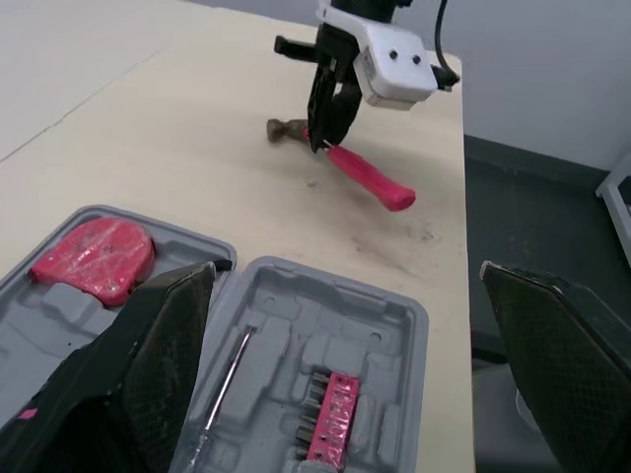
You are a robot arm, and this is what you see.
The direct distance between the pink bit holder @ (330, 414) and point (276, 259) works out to 10.1 centimetres.
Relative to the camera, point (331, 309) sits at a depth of 25.0 centimetres.
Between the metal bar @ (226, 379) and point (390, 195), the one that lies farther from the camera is point (390, 195).
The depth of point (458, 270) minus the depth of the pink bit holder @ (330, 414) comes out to 9.8 centimetres.
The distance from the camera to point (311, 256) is 28.8 centimetres.
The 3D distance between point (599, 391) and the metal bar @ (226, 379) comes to 17.8 centimetres.
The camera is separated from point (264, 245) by 28.9 centimetres.
